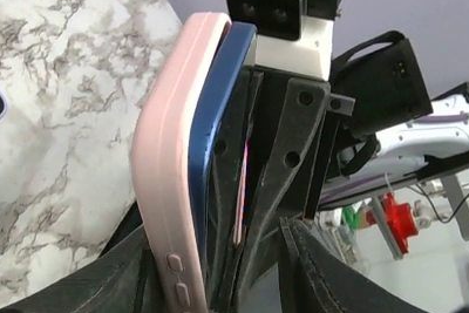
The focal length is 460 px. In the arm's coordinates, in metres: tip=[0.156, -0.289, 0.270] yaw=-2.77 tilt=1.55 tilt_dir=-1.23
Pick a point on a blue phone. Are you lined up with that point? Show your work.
Blue phone: at (237, 41)
Going straight down, the gripper lands: left of the picture
Gap right in the picture ≈ -0.038 m, after correcting for the viewing angle (in raw pixels, the point is right of the landing spot)
Gap up in the picture ≈ 0.033 m
Picture right, in the arm's axes = (cos(yaw), sin(yaw)) = (cos(-2.77), sin(-2.77)) = (-0.932, -0.363)
Picture up, in the arm's axes = (-sin(yaw), cos(yaw)) = (0.363, -0.932)
Move = gap right × picture right + gap up × picture up = -0.038 × (-0.932, -0.363) + 0.033 × (0.363, -0.932) = (0.047, -0.017) m
Target = tip + move = (0.156, -0.289) + (0.047, -0.017) = (0.203, -0.306) m
Length of the move = √(0.047² + (-0.017)²) = 0.050 m
Lined up (within 0.02 m)? 0.050 ≥ 0.02, so no
